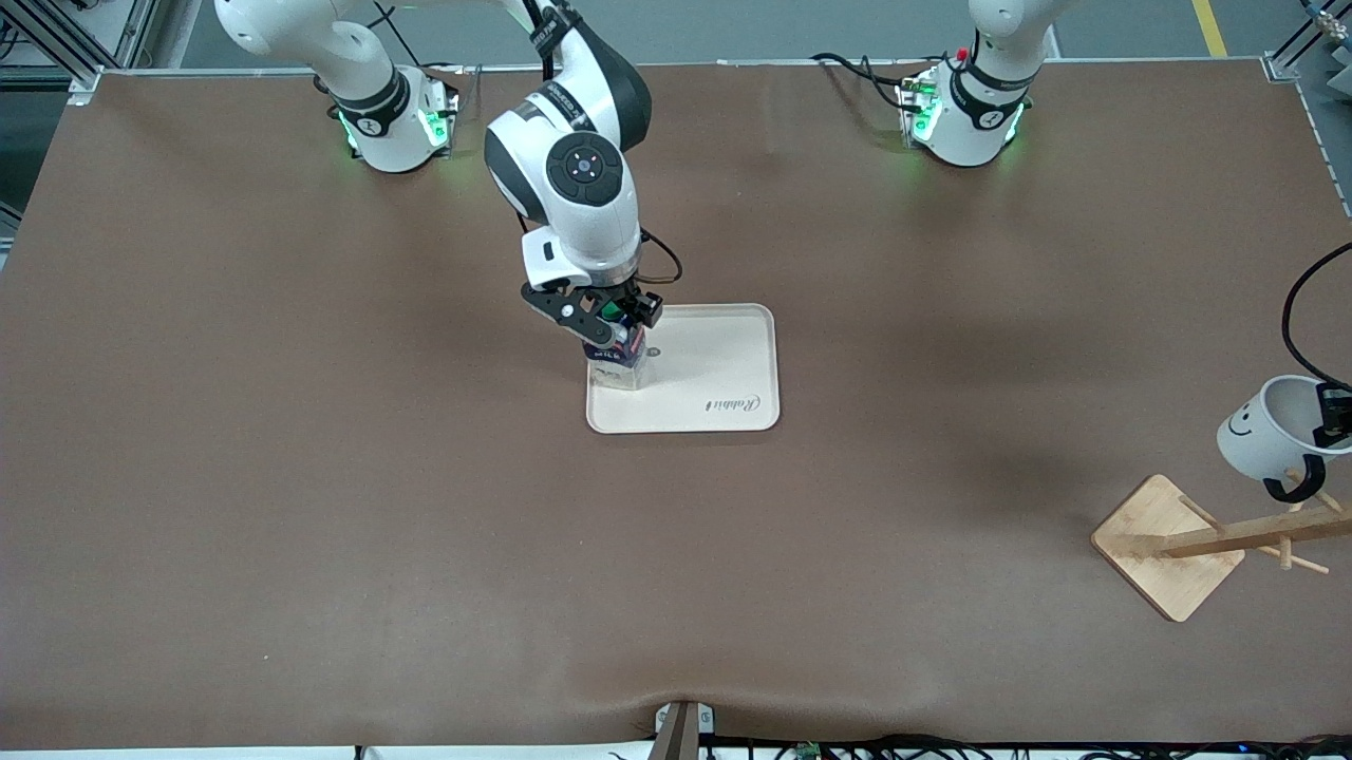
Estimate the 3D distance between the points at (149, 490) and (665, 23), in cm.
212.7
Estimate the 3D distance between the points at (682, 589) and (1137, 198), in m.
1.048
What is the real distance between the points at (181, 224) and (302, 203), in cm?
22.1
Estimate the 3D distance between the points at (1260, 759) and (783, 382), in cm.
80.3
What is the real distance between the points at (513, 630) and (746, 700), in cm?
34.3
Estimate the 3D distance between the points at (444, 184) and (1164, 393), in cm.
127.3
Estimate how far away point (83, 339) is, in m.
1.176
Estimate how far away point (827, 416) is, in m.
1.100
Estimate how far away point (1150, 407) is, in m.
1.102
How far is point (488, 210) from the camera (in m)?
1.251
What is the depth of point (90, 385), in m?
1.145
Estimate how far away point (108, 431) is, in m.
1.120
